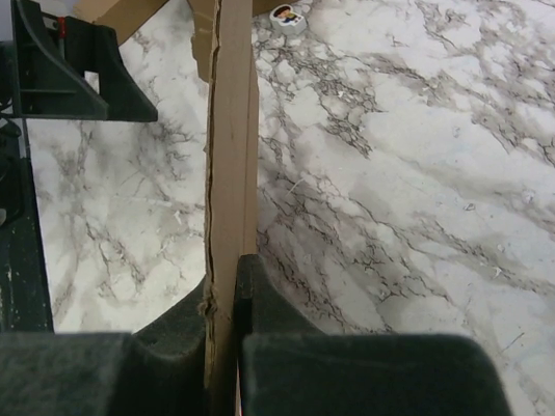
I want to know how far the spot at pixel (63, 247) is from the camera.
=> around 47.8 cm
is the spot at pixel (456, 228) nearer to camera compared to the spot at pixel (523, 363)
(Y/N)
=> N
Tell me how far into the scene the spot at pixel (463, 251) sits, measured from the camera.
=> around 33.7 cm
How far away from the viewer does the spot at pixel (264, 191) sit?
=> around 42.4 cm
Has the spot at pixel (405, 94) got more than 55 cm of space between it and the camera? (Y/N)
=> N
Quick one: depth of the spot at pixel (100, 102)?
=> around 34.6 cm
